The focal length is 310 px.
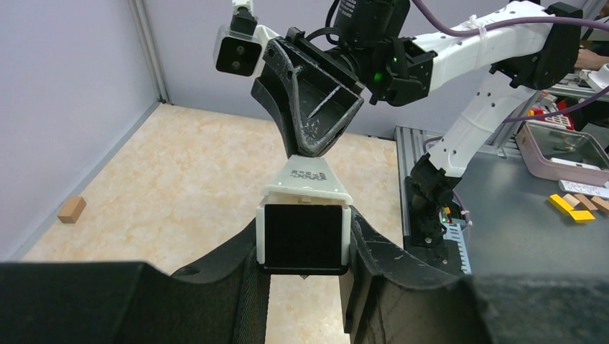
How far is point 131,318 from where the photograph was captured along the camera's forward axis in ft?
0.124

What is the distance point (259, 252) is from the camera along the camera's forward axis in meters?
0.097

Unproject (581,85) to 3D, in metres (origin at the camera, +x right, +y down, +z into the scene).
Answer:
(1.080, -0.344, 1.220)

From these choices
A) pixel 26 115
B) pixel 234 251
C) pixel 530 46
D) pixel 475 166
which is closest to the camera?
pixel 234 251

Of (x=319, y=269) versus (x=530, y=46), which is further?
(x=530, y=46)

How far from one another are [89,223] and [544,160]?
3.521 feet

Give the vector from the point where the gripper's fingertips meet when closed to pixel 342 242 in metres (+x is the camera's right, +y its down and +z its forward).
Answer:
(0.010, 0.002, -0.054)

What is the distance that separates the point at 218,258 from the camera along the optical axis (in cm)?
8.7

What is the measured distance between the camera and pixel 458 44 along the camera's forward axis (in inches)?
15.21

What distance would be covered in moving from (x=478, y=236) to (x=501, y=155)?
0.327 meters

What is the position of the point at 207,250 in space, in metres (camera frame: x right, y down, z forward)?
(-0.199, 0.153, 0.602)

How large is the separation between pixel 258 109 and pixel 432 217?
0.580 m

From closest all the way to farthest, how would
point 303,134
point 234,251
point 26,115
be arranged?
point 234,251
point 303,134
point 26,115

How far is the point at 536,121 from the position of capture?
0.925m

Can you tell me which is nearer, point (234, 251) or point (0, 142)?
point (234, 251)

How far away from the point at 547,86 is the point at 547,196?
0.451 m

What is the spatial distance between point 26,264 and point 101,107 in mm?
854

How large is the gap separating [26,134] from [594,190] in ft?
4.170

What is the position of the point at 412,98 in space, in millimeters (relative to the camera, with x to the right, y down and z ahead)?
(128, -91, 384)

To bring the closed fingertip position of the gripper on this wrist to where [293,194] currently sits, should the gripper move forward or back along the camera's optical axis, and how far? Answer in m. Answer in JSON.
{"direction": "back", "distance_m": 0.046}

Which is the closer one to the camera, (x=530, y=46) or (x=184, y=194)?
(x=530, y=46)

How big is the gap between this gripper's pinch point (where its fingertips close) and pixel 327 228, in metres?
0.055

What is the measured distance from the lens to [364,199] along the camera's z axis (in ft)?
2.389

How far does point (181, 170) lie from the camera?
0.740 metres

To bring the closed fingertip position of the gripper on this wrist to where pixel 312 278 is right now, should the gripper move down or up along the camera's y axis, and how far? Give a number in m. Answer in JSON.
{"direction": "down", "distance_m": 0.180}

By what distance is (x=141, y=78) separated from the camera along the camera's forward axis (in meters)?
0.862

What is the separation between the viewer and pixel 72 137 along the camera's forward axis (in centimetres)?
66.3
